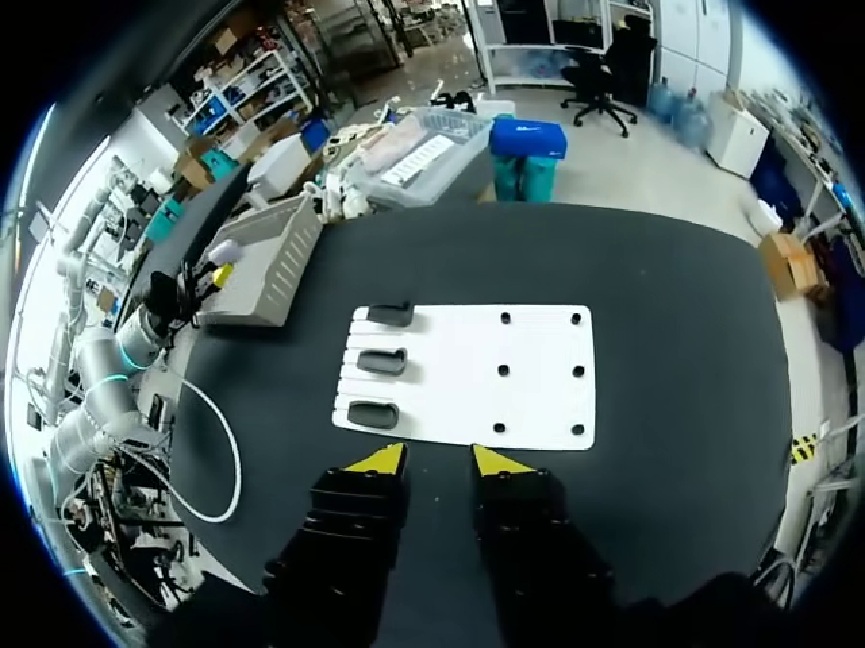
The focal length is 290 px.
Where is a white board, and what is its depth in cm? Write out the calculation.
Pixel: (452, 394)
Edges: (464, 305), (464, 444)
Span in the image = 444 - 305 = 139 px
Real span ≈ 15.8 cm
Distance from the camera = focal length * real span / span in the image = 290 * 15.8 / 139 = 33.0 cm
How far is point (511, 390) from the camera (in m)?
0.285
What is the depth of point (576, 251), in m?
0.331
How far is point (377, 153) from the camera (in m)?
0.732
